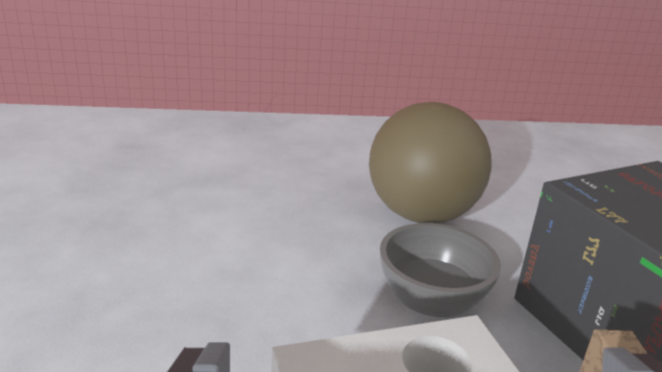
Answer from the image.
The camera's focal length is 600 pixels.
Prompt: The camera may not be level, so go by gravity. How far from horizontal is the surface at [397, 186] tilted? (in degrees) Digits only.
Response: 88

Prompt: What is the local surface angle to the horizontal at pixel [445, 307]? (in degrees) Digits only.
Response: 66

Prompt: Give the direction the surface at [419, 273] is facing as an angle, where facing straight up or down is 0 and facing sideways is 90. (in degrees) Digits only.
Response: 0

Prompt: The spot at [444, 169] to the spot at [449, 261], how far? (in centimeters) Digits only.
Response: 4.6

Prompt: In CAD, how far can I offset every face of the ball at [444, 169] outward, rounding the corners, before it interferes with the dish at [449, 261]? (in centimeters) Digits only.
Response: 1.1

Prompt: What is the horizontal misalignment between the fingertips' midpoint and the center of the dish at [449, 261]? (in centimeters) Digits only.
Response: 12.1

